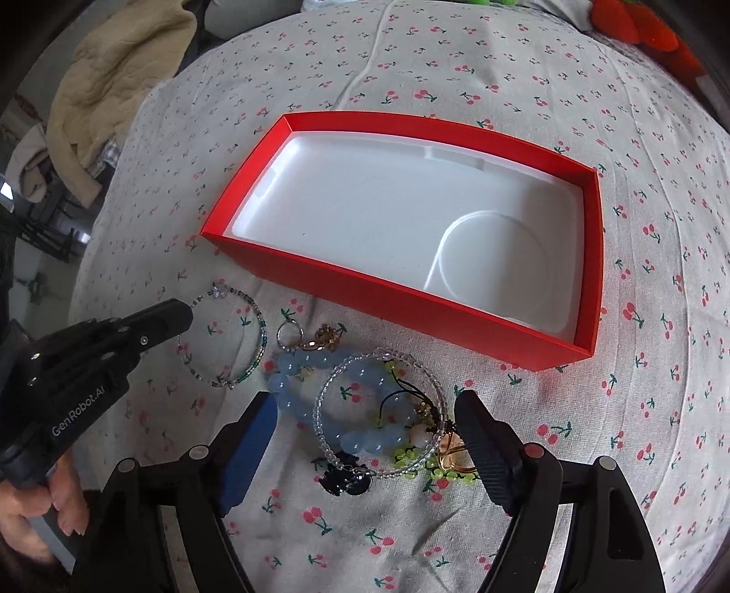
- Is the surface at (158,258) nearer the camera than the surface at (233,330), or is it the reverse?
= surface at (233,330)
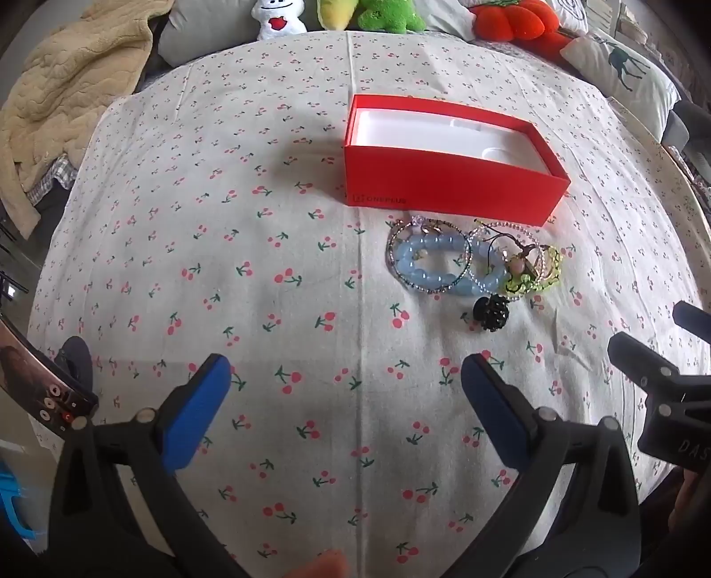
- Is the surface at (506,316) nearer the camera than the surface at (331,261), or is it the reverse?
= surface at (506,316)
